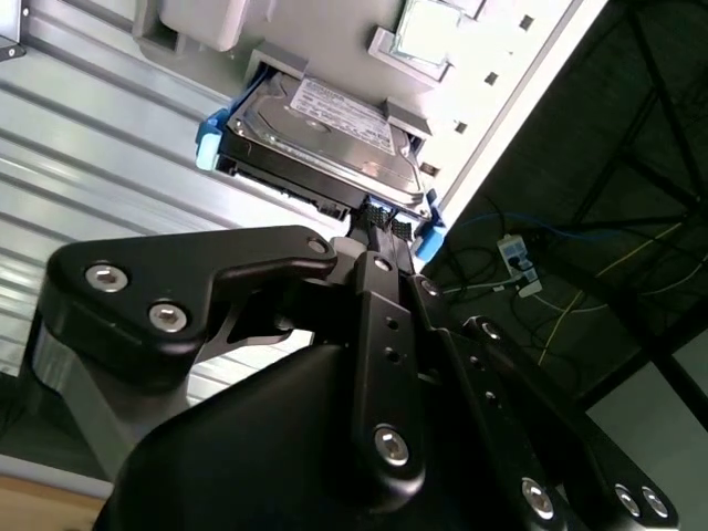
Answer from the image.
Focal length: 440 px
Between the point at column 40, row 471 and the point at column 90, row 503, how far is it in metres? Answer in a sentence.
I'd say 0.135 meters.
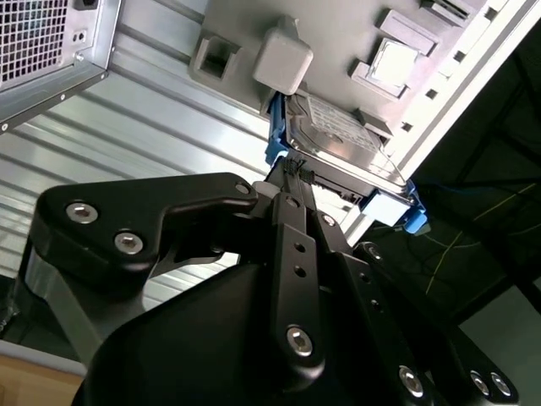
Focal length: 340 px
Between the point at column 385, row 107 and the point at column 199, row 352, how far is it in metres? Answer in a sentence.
I'd say 0.330 meters.
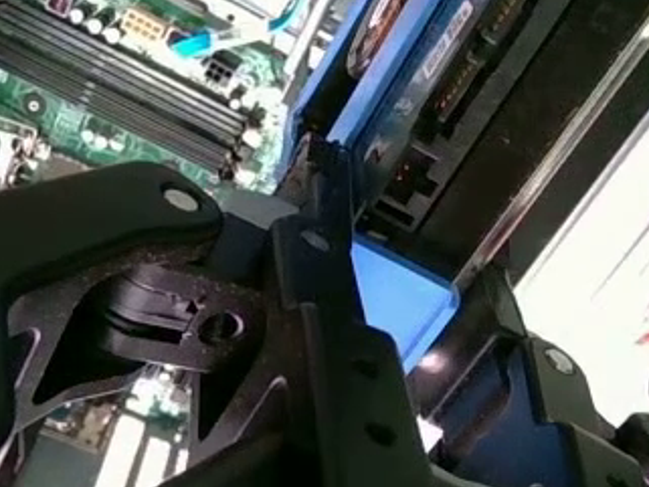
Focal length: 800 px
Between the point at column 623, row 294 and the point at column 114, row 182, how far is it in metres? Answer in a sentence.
I'd say 0.434 meters.
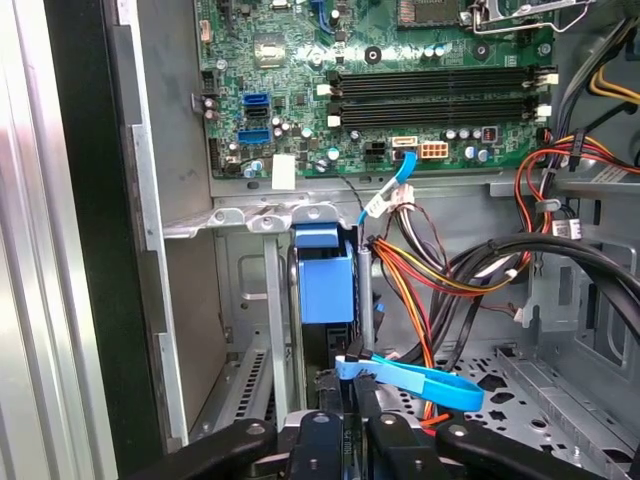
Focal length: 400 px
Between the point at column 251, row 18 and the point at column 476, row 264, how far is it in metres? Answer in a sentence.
I'd say 0.228 meters.
